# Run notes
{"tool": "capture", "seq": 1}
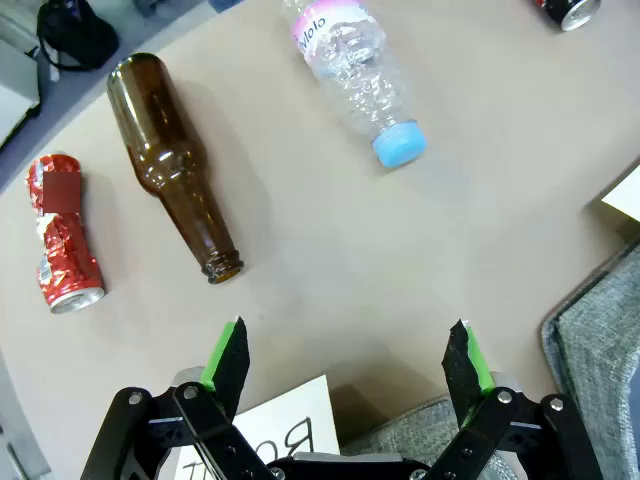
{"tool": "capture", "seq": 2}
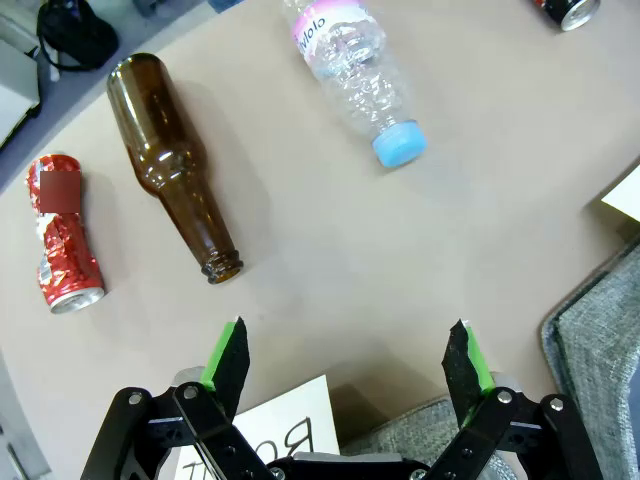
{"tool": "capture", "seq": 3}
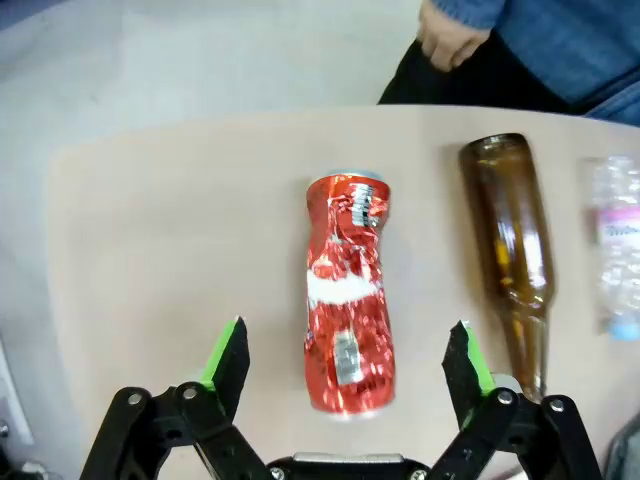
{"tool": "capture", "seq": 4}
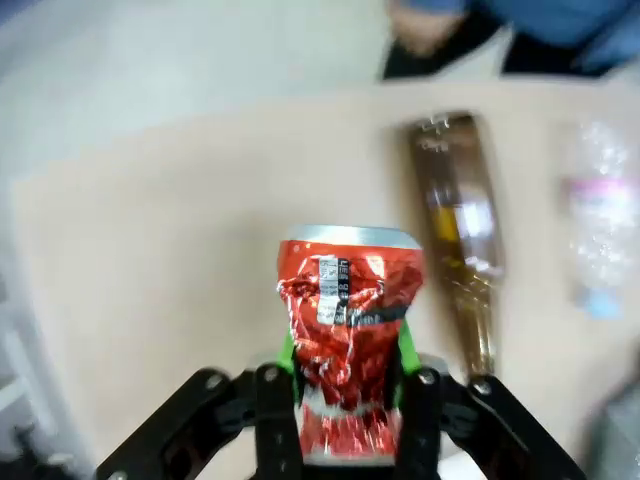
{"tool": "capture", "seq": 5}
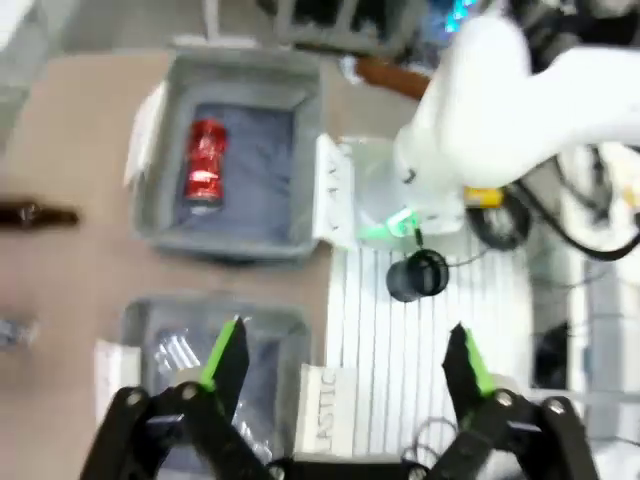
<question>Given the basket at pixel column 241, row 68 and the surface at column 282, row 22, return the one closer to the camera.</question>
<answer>the basket at pixel column 241, row 68</answer>
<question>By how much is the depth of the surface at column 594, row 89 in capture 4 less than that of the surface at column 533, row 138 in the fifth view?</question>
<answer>6.6 centimeters</answer>
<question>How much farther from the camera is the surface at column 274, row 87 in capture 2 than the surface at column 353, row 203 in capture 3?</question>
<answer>7.3 centimeters</answer>
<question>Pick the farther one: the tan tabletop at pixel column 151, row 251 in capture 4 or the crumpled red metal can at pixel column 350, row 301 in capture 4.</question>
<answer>the tan tabletop</answer>
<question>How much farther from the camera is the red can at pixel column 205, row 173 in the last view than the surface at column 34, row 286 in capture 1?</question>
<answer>17.6 centimeters</answer>
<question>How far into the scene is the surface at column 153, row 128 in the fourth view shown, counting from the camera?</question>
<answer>about 22.9 centimeters</answer>
